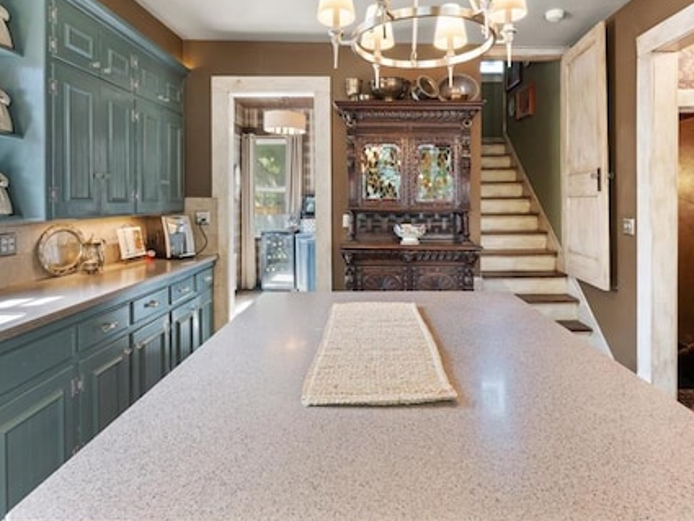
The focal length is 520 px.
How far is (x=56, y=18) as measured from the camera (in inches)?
98.6

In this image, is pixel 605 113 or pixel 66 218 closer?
pixel 66 218

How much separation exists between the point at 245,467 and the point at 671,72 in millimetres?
3515

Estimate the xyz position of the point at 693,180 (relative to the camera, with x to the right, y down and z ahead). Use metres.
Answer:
(3.13, -0.73, 4.70)

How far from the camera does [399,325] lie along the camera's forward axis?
176 cm

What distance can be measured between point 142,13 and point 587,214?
3.58 m

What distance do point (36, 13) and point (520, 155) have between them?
518 cm

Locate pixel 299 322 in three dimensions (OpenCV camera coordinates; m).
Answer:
(-0.17, 0.22, 1.88)

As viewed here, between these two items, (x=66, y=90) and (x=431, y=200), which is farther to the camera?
(x=431, y=200)

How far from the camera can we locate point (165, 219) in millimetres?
4019

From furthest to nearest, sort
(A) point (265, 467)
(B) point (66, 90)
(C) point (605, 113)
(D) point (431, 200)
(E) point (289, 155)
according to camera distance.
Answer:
(E) point (289, 155)
(D) point (431, 200)
(C) point (605, 113)
(B) point (66, 90)
(A) point (265, 467)

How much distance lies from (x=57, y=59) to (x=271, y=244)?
16.2 feet

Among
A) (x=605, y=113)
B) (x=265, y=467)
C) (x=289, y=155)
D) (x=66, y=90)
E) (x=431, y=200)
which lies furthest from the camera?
(x=289, y=155)

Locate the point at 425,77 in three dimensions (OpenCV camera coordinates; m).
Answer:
(0.64, -1.50, 4.18)

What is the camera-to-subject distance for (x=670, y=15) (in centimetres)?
302

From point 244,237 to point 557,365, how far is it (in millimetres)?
6187

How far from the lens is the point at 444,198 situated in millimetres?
4240

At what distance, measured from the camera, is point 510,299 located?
7.58ft

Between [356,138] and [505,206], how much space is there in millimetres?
2226

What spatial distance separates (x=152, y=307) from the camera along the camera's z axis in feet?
10.1

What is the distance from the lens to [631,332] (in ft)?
11.9

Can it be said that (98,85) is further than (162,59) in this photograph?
No

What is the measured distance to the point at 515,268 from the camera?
16.1ft
